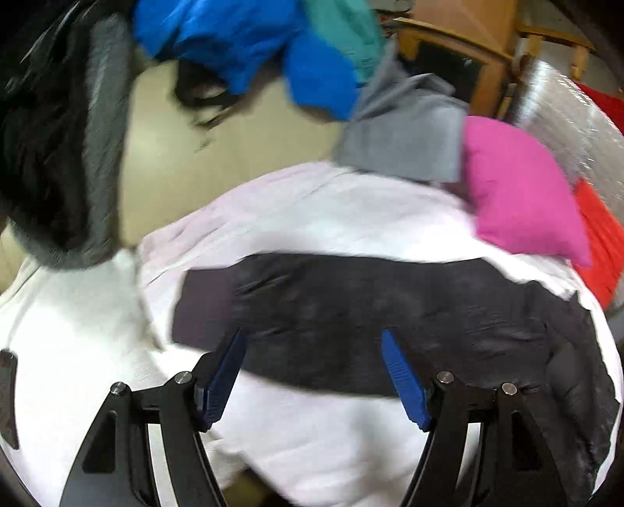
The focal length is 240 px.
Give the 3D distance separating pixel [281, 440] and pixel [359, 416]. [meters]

0.072 m.

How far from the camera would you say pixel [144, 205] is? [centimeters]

26.4 cm.

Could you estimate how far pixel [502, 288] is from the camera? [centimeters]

23.7 cm.

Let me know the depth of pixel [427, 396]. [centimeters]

6.4 cm.

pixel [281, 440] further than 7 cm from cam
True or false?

True.

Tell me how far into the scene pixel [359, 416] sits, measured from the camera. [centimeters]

17.9 cm.

